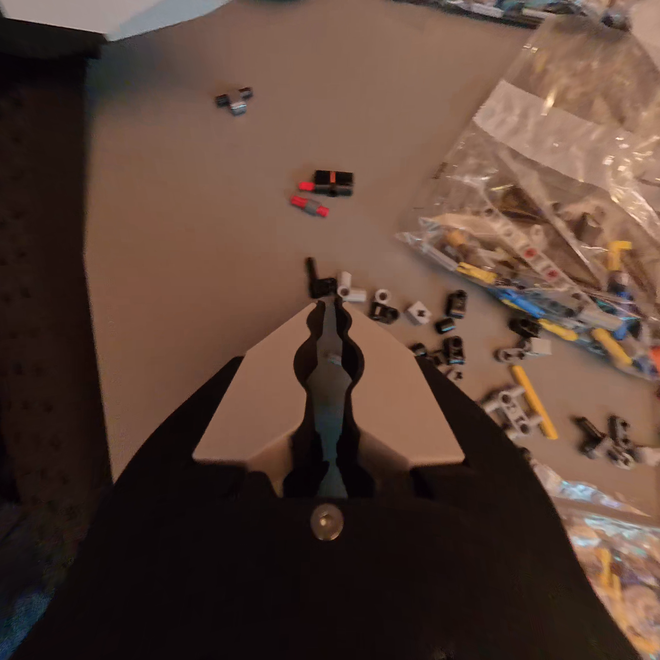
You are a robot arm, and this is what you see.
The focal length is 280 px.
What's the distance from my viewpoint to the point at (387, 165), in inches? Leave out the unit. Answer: 7.0
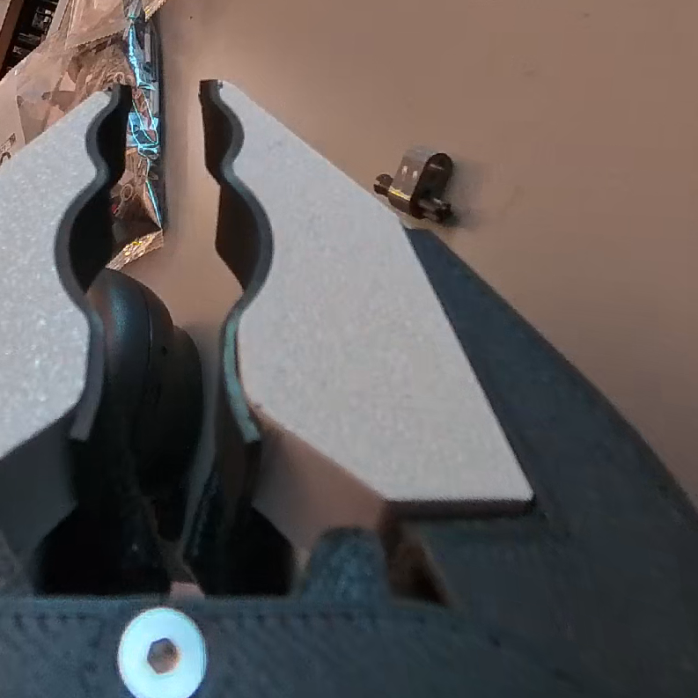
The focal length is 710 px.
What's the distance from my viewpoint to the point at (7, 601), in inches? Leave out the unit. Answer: 2.1
